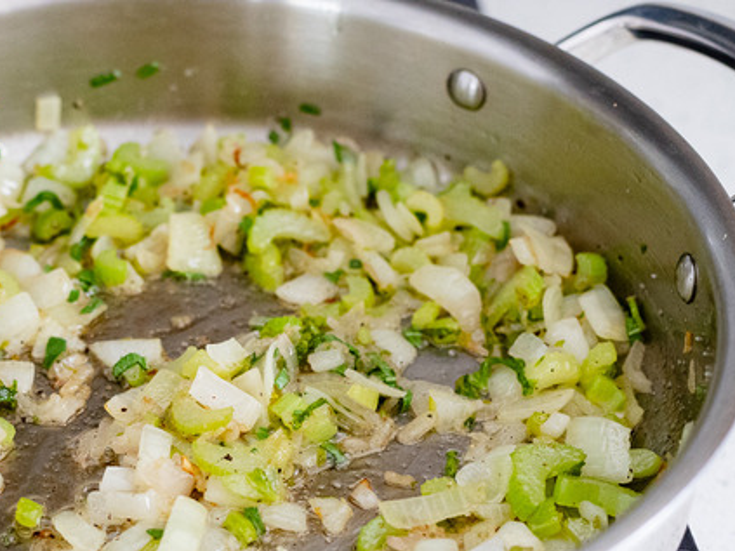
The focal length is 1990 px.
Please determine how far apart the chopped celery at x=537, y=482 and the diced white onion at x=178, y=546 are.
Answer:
0.086 metres
